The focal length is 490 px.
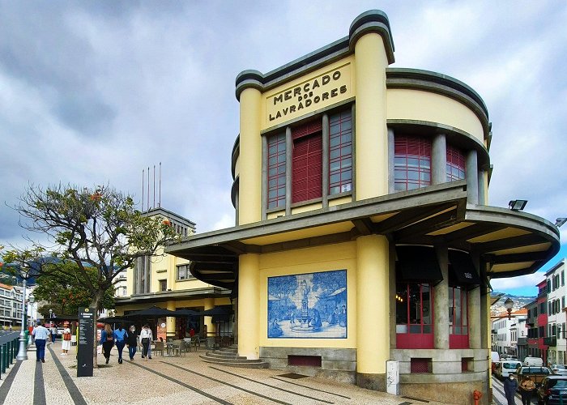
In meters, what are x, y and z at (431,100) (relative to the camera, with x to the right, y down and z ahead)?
(5.29, -3.64, 17.48)

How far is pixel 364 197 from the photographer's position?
1597cm

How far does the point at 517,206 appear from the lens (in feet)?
51.4

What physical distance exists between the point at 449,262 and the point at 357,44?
819cm

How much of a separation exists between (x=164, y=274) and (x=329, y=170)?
1072 inches

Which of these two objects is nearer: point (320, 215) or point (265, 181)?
point (320, 215)

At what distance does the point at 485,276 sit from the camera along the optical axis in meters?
19.7

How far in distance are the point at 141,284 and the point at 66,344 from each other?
17534 mm

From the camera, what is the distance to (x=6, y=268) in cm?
1800

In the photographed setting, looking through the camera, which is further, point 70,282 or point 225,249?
point 70,282

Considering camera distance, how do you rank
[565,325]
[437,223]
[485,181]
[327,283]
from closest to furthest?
[437,223]
[327,283]
[485,181]
[565,325]

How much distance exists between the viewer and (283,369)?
17.4 meters

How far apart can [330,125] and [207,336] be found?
74.8 ft

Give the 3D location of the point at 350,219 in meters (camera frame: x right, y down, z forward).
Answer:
(1.98, 0.49, 14.48)

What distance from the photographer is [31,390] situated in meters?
13.1

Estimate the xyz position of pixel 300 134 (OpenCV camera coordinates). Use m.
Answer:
(0.68, -2.65, 19.11)

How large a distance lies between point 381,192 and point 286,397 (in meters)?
7.04

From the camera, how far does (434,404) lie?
13297 mm

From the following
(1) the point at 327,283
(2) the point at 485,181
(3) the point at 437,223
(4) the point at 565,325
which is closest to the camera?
(3) the point at 437,223

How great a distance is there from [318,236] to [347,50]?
6.81 meters

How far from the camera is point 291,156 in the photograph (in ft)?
62.8

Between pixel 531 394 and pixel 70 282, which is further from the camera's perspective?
pixel 70 282

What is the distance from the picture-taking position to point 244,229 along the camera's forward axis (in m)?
17.3
